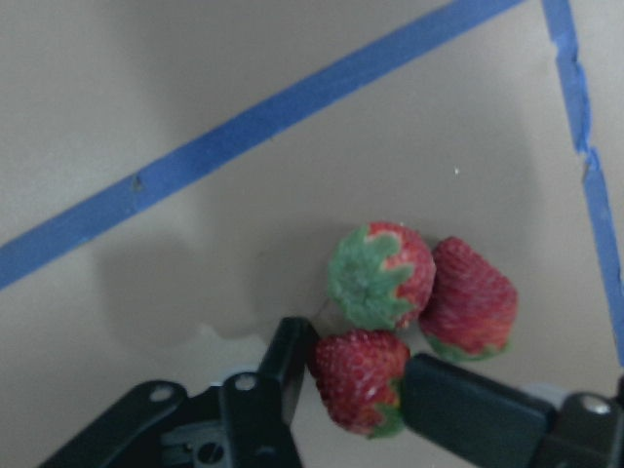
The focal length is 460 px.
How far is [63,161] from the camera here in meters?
0.116

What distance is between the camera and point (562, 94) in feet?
0.502

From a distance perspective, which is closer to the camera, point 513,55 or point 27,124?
point 27,124

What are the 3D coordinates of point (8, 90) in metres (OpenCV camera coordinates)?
(-0.074, -0.034, 0.108)

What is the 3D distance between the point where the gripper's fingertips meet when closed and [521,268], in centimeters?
6.9

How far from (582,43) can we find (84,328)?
17.9cm

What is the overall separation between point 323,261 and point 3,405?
0.101 metres

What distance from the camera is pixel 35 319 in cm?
12.5

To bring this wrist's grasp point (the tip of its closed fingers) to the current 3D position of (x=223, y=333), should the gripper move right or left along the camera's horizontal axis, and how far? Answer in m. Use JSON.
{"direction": "left", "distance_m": 0.042}

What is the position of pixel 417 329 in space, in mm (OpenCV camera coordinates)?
(32, 31, 147)

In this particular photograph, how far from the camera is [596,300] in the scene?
188mm

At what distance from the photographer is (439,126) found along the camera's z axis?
14.3 cm

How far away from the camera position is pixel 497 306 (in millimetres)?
137

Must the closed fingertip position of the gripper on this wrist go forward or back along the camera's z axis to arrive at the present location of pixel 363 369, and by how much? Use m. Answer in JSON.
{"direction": "back", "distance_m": 0.030}

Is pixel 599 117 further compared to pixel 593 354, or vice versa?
pixel 593 354

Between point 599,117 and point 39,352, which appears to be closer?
point 39,352

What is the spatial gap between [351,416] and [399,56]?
0.346 ft

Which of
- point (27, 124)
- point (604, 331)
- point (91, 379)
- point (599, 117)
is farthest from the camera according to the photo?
point (604, 331)

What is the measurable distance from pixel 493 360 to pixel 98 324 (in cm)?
14.3

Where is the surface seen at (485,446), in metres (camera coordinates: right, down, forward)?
(0.029, 0.038, 0.080)

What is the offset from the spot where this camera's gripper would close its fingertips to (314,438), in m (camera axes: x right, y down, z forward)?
(-0.013, 0.036, 0.006)

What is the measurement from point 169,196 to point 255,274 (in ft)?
0.114

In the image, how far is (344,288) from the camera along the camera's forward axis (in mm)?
129

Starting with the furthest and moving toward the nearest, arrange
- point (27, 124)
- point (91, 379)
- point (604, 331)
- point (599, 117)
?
1. point (604, 331)
2. point (599, 117)
3. point (91, 379)
4. point (27, 124)

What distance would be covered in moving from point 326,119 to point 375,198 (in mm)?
30

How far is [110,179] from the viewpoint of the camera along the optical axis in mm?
120

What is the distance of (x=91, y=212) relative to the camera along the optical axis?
0.398 feet
